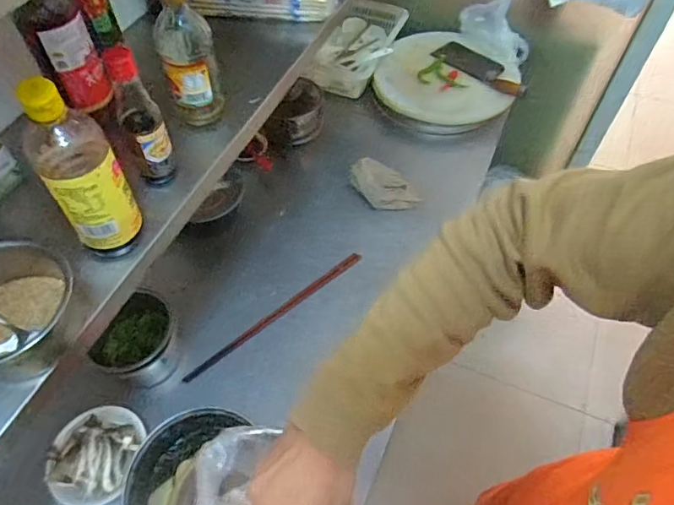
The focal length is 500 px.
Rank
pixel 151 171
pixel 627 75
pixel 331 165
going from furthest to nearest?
1. pixel 627 75
2. pixel 331 165
3. pixel 151 171

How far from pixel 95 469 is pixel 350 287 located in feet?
1.710

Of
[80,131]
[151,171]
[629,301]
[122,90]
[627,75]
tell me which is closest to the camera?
[629,301]

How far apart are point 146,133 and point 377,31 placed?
1.062 meters

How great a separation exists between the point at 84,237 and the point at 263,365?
44.5 centimetres

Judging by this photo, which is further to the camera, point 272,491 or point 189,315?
point 189,315

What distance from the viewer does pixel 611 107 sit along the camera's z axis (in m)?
1.552

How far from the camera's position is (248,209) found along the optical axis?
1.072m

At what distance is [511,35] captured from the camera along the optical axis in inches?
51.86

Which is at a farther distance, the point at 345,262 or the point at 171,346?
the point at 345,262

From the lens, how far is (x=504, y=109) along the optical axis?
1.235 m

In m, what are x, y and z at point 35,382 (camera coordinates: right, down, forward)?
(-0.300, 0.130, 0.492)

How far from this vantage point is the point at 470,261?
0.429 meters

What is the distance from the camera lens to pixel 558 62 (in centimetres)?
137.9

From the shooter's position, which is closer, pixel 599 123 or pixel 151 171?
pixel 151 171

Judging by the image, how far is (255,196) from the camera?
1.086 meters

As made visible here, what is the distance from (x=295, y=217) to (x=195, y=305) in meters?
0.284

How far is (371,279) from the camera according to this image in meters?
0.993

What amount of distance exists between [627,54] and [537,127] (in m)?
0.305

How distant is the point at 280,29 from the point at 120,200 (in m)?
0.480

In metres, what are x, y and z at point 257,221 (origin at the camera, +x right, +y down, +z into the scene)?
(-0.173, -0.067, 1.070)

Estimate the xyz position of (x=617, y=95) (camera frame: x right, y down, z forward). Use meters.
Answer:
(0.853, -0.476, 1.509)

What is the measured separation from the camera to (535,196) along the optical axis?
0.407 m
